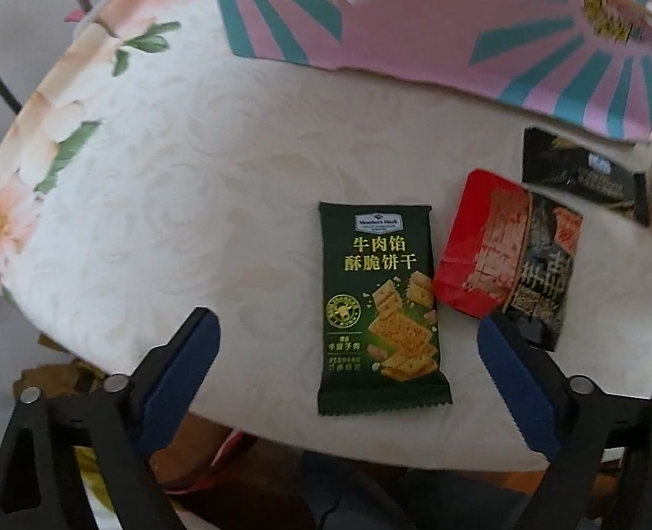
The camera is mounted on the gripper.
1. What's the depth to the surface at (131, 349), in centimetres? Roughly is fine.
Approx. 14 centimetres.
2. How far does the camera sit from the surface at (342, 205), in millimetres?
Approx. 160 millimetres.
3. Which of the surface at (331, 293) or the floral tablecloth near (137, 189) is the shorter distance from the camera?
The surface at (331, 293).
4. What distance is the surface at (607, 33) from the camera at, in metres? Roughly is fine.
Approx. 0.10 metres.
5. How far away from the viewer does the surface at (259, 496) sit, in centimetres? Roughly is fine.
Approx. 62 centimetres.
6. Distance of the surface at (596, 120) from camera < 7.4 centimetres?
Nope.
